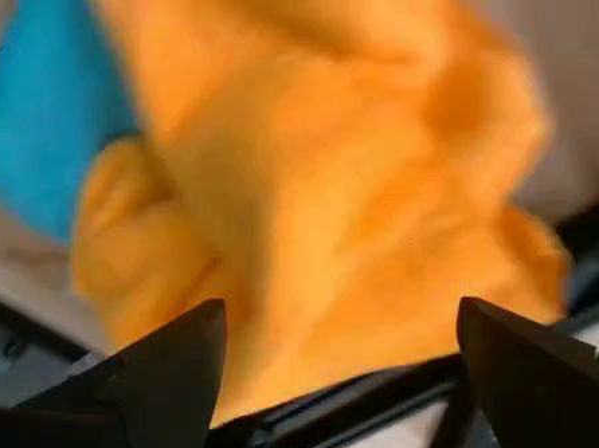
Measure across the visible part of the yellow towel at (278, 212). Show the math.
Actual span ≈ 19.9 cm
Endpoints: (78, 212), (521, 212)
Apparent span = 521 - 78 = 443 px
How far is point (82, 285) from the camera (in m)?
0.187
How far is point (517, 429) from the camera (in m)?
0.082
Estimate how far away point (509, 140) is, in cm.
16.6
